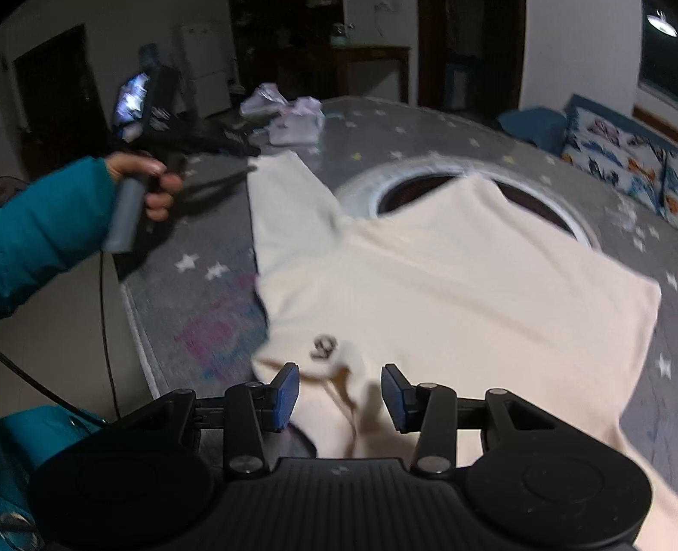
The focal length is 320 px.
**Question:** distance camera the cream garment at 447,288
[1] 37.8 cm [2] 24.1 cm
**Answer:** 2

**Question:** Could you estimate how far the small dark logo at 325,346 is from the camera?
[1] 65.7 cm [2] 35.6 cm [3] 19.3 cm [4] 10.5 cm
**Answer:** 3

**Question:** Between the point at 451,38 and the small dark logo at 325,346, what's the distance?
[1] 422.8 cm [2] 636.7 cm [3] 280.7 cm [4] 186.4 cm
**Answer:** 1

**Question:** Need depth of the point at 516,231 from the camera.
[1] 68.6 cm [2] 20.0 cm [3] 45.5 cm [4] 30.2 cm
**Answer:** 4

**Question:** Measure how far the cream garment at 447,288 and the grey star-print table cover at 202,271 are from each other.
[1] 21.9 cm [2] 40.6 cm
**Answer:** 1

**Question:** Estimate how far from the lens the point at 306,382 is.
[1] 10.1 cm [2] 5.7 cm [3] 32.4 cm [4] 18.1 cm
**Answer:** 4

